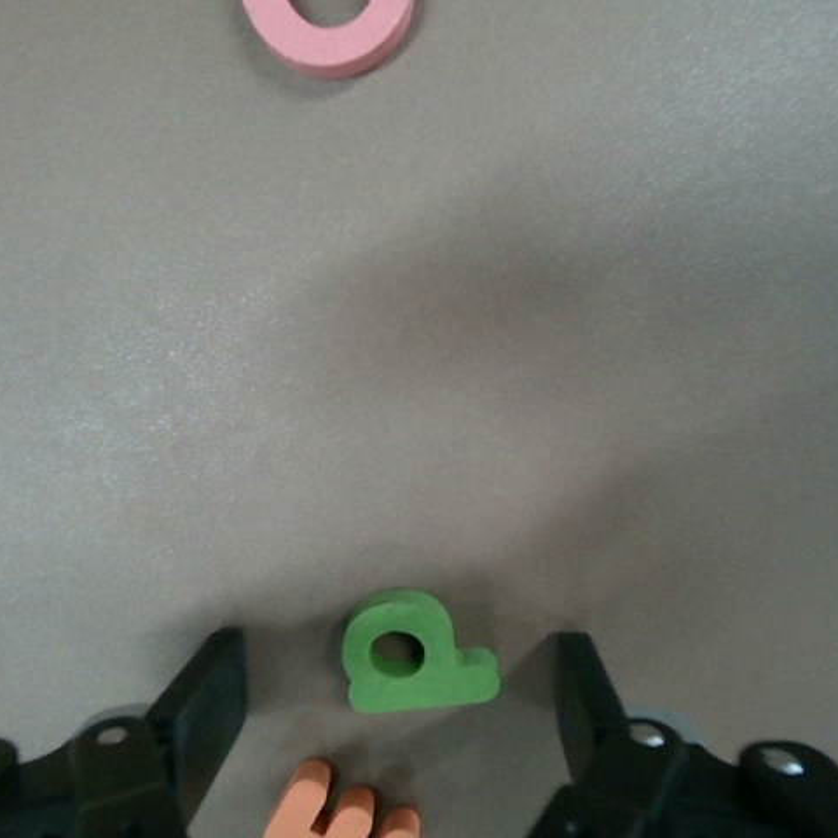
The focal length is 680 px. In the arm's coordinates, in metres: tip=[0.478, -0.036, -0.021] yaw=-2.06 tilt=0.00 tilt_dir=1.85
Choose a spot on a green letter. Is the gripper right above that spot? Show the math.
Green letter: at (409, 655)
Going straight down, the gripper lands at: (401, 682)
Error right in the image ≈ 0.003 m
Error up in the image ≈ 0.013 m
Image right, in the arm's axes = (cos(yaw), sin(yaw)) = (cos(-2.06), sin(-2.06)) = (-0.470, -0.883)
Image up, in the arm's axes = (-sin(yaw), cos(yaw)) = (0.883, -0.470)
Move = error right * image right + error up * image up = 0.003 * (-0.470, -0.883) + 0.013 * (0.883, -0.470) = (0.010, -0.009) m
New position = tip + move = (0.478, -0.036) + (0.010, -0.009) = (0.488, -0.045) m
Distance to move = sqrt(0.010^2 + (-0.009)^2) = 0.013 m
Lined up (within 0.02 m)? 0.013 < 0.02, so yes
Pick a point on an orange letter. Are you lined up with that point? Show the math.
Orange letter: at (344, 810)
Going straight down, the gripper lands at: (401, 682)
Error right in the image ≈ -0.012 m
Error up in the image ≈ -0.020 m
Image right, in the arm's axes = (cos(yaw), sin(yaw)) = (cos(-2.06), sin(-2.06)) = (-0.470, -0.883)
Image up, in the arm's axes = (-sin(yaw), cos(yaw)) = (0.883, -0.470)
Move = error right * image right + error up * image up = -0.012 * (-0.470, -0.883) + (-0.020) * (0.883, -0.470) = (-0.012, 0.020) m
New position = tip + move = (0.478, -0.036) + (-0.012, 0.020) = (0.466, -0.016) m
Distance to move = sqrt((-0.012)^2 + 0.020^2) = 0.023 m
Lined up (within 0.02 m)? 0.023 >= 0.02, so no
